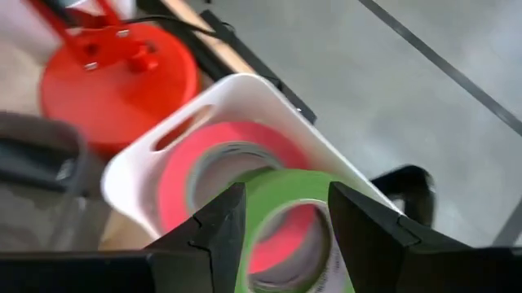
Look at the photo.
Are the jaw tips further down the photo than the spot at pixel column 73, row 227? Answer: no
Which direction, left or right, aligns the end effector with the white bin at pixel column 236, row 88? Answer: left
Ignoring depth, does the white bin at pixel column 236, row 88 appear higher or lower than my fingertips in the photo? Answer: higher
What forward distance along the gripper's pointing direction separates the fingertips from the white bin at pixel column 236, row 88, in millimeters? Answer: 127
